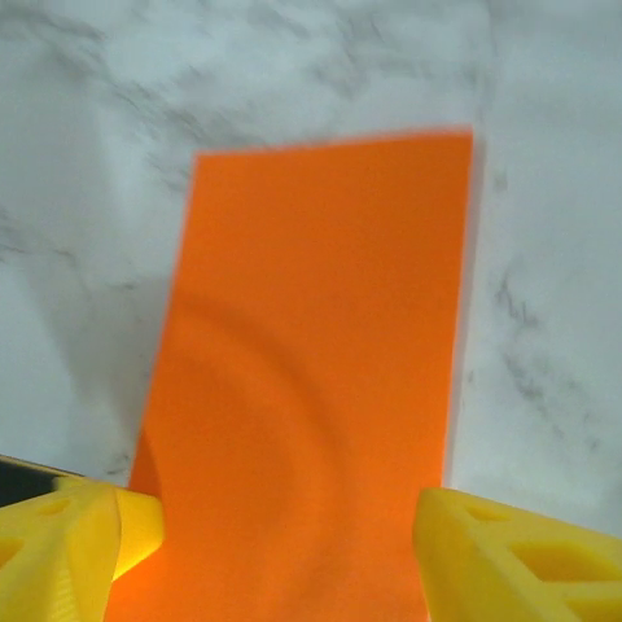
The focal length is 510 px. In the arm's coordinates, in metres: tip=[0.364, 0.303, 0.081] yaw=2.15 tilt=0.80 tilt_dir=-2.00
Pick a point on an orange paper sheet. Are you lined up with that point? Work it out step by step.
Orange paper sheet: at (293, 443)
Where the gripper would land if it went straight down: (377, 483)
Gap right in the picture ~ -0.026 m
Gap up in the picture ~ 0.011 m
Picture right, in the arm's axes = (cos(yaw), sin(yaw)) = (cos(2.15), sin(2.15)) = (-0.547, 0.837)
Picture up, in the arm's axes = (-sin(yaw), cos(yaw)) = (-0.837, -0.547)
Move = gap right * picture right + gap up * picture up = -0.026 * (-0.547, 0.837) + 0.011 * (-0.837, -0.547) = (0.005, -0.028) m
Target = tip + move = (0.364, 0.303) + (0.005, -0.028) = (0.369, 0.275) m
Length of the move = sqrt(0.005**2 + (-0.028)**2) = 0.028 m
Lined up (within 0.02 m)? 0.028 >= 0.02, so no
